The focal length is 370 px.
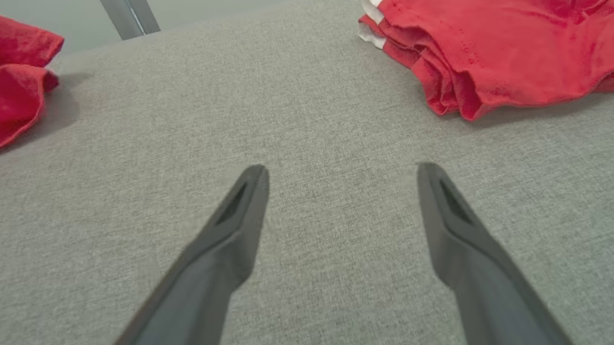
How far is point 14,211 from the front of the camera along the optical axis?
0.224 metres

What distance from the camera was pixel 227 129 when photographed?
0.800 feet

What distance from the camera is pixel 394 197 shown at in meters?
0.189

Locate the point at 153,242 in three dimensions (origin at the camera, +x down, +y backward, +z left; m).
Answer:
(0.035, -0.194, 0.077)

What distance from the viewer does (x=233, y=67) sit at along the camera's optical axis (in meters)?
0.300

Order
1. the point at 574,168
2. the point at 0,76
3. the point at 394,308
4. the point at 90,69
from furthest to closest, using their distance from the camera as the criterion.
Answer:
the point at 90,69 → the point at 0,76 → the point at 574,168 → the point at 394,308

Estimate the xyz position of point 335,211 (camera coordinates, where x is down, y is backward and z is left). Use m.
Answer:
(0.019, -0.189, -0.014)

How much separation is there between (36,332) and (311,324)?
0.407 feet

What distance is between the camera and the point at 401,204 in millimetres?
185

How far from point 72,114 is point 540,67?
327 mm

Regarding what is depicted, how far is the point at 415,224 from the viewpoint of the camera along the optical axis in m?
0.177

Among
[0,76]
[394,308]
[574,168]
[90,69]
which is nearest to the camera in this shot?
[394,308]

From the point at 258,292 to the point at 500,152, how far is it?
5.67 inches

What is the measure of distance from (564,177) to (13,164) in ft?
1.106

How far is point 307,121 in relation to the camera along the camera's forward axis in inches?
9.32

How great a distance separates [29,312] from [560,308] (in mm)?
234

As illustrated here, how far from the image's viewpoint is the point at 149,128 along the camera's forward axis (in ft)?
0.843

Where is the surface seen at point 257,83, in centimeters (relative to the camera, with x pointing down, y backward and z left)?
(-6.6, -27.7, 3.7)

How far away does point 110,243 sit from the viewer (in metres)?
0.197

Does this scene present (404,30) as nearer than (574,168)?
No

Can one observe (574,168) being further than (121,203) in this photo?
No

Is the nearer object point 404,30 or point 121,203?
point 121,203

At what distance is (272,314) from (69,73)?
32.3 centimetres
